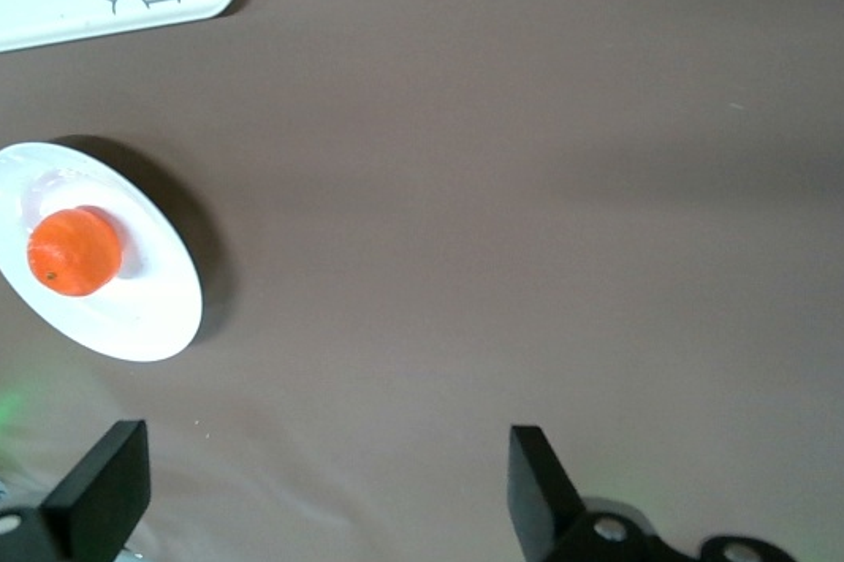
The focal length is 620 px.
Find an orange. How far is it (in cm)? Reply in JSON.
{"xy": [73, 252], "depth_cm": 49.2}
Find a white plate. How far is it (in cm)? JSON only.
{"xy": [143, 315], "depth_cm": 56.7}
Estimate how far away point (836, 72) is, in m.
0.315
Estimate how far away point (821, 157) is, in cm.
33.7
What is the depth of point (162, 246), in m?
0.517
